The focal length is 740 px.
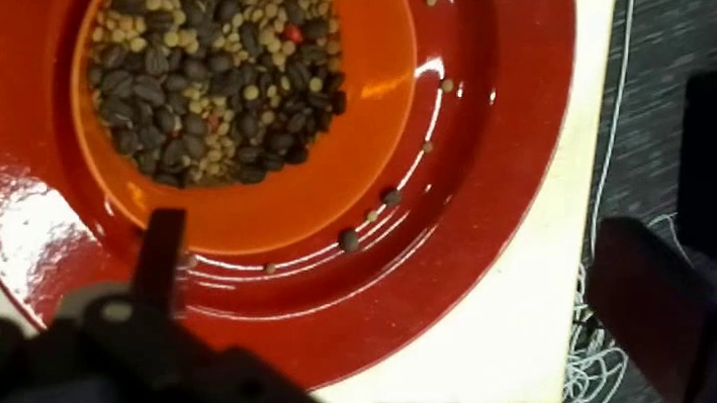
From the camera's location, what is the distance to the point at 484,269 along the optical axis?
33.8 cm

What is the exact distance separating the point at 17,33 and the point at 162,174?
67mm

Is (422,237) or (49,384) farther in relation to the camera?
(422,237)

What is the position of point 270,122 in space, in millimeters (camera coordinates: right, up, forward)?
(-33, 29, 272)

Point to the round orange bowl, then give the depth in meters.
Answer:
[376,66], 0.292 meters

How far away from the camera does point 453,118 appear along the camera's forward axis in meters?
0.322

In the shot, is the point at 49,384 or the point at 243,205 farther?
the point at 243,205

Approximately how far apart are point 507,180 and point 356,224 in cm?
7.0

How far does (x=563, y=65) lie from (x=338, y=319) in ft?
0.471

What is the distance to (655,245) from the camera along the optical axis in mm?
149

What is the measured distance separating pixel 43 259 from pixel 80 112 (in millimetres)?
50

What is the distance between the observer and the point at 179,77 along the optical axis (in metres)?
0.248

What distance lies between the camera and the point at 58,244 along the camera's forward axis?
0.775ft

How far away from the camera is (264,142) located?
27.2 centimetres

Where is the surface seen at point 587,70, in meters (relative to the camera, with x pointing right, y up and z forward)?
(0.109, 0.064, 0.375)

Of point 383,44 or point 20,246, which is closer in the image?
point 20,246

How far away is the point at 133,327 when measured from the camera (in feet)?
0.353

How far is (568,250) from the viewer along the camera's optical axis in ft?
1.357
